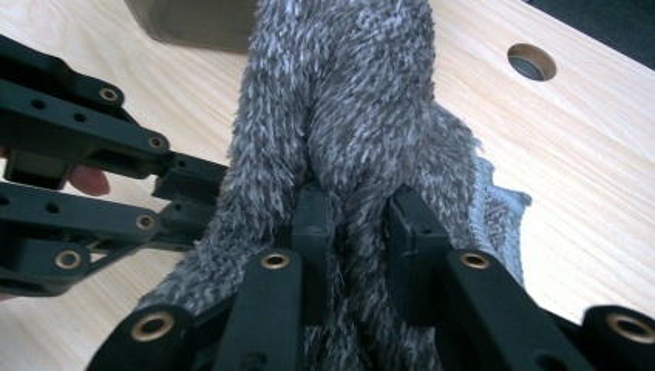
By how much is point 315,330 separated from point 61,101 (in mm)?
107

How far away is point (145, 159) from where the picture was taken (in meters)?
0.128

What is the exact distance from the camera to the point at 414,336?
0.082m

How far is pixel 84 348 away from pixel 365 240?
0.188 m

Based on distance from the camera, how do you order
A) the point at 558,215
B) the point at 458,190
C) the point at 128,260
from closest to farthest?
the point at 458,190
the point at 128,260
the point at 558,215

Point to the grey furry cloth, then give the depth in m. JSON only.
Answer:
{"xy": [348, 116], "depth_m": 0.091}

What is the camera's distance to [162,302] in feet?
0.255

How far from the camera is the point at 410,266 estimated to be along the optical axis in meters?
0.073

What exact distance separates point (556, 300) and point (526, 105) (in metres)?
0.168

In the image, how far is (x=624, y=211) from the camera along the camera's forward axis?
0.261 m

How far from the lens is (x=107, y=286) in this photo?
197mm

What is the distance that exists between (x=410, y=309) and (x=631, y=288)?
25.3cm

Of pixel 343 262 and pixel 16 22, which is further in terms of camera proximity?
pixel 16 22

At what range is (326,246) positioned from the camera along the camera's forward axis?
2.87 inches

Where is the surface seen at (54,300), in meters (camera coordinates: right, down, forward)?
(-0.156, 0.066, 0.191)

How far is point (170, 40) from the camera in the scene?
0.927 ft

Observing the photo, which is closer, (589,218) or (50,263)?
(50,263)

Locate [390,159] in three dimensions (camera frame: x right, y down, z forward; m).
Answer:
(0.017, -0.007, 0.089)
